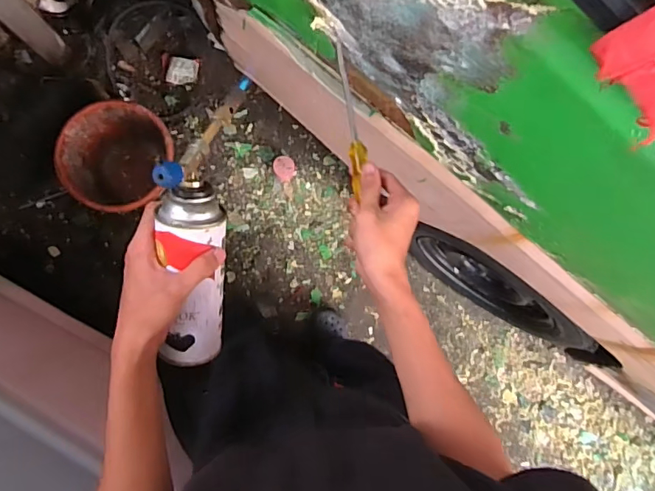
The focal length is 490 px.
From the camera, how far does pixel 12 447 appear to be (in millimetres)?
585

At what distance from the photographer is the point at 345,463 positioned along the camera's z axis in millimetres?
386

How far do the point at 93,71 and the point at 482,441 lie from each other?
1358 mm

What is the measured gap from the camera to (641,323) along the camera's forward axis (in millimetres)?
711

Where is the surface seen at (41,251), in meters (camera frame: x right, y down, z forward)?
(-0.788, 0.017, 1.346)

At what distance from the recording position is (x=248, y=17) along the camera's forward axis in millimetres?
650

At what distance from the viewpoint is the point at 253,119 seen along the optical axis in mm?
1441

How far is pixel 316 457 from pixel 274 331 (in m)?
1.02

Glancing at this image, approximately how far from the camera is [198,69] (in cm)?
142.3

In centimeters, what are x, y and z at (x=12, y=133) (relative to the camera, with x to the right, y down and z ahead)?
(-80.5, -28.6, 124.8)

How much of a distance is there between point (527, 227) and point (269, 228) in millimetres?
885

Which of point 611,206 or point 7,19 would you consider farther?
point 7,19

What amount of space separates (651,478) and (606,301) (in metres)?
1.23

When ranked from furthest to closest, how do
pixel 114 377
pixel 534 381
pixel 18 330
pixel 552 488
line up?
pixel 534 381 → pixel 18 330 → pixel 114 377 → pixel 552 488

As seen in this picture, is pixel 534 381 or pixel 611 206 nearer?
pixel 611 206

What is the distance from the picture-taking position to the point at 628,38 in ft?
1.00

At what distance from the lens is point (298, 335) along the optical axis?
141.4cm

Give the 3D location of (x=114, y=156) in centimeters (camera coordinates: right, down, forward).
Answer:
(-59.6, -24.9, 136.6)

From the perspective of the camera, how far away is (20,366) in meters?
0.70

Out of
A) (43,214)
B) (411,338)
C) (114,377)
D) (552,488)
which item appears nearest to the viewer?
(552,488)

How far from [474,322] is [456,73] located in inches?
45.45

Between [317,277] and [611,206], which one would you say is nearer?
[611,206]

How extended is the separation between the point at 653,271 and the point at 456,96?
12.76 inches
